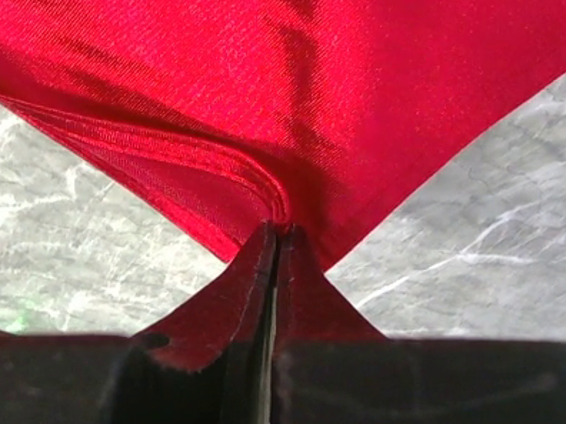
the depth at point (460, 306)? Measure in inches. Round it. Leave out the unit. 9
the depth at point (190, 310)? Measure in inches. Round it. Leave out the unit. 4
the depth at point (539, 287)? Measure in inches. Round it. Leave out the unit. 9
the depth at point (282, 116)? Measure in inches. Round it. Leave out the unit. 7
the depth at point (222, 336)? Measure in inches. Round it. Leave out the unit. 3
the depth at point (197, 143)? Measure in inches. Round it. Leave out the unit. 7
